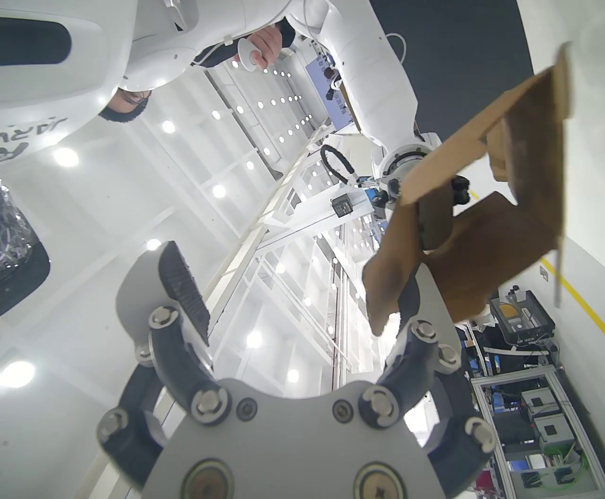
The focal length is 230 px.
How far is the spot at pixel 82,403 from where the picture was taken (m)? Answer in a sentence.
From the lens, the spot at pixel 82,403 is about 3.92 meters away.

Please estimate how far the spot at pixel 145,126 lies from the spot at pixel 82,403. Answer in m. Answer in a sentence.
Between the spot at pixel 145,126 and the spot at pixel 82,403, the distance is 6.30 meters.

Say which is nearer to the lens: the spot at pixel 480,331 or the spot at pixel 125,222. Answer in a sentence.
Between the spot at pixel 480,331 and the spot at pixel 125,222, the one closer to the camera is the spot at pixel 480,331.

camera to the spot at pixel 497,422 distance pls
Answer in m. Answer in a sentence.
The estimated depth of the spot at pixel 497,422 from the camera is 2.40 meters.

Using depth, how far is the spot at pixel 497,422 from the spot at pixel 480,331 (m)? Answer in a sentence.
The estimated distance from the spot at pixel 480,331 to the spot at pixel 497,422 is 1.06 meters.

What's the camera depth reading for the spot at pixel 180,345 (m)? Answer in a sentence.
Seen from the camera, the spot at pixel 180,345 lies at a depth of 0.07 meters.

